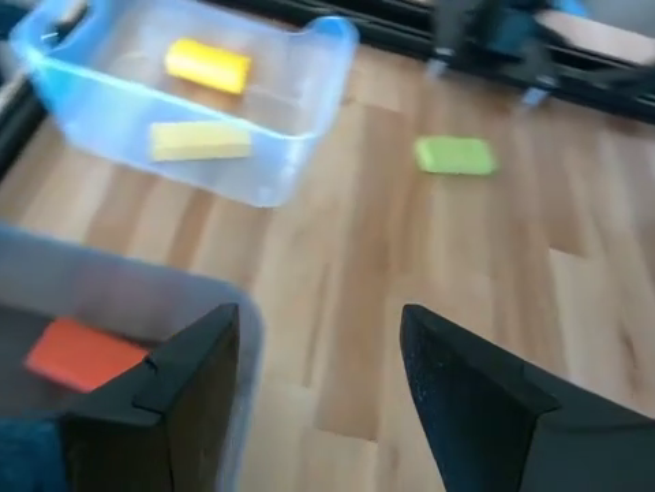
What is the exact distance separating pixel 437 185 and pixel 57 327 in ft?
0.974

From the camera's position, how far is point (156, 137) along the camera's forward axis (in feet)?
0.933

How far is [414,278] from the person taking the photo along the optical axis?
32.5 centimetres

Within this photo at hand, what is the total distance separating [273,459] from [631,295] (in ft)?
1.002

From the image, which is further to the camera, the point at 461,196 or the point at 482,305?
the point at 461,196

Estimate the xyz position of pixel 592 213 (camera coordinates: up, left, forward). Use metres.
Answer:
(0.028, -0.230, 0.406)

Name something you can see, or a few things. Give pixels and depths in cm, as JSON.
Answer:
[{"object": "red block", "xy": [81, 351], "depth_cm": 22.7}]

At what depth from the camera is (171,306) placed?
0.741 ft

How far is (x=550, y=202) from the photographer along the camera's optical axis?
400mm

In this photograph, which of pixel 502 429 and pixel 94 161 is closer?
pixel 502 429

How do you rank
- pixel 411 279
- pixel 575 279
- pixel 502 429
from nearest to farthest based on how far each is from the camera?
pixel 502 429
pixel 411 279
pixel 575 279

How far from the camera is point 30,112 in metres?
0.302

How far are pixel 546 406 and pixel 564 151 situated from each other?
0.439m

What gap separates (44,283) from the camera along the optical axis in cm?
23.0

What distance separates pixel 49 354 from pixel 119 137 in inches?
6.04

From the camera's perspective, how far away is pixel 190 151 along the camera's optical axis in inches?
11.32

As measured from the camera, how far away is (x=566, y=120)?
1.540 feet

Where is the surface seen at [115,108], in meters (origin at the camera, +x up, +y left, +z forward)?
(0.088, 0.136, 0.271)
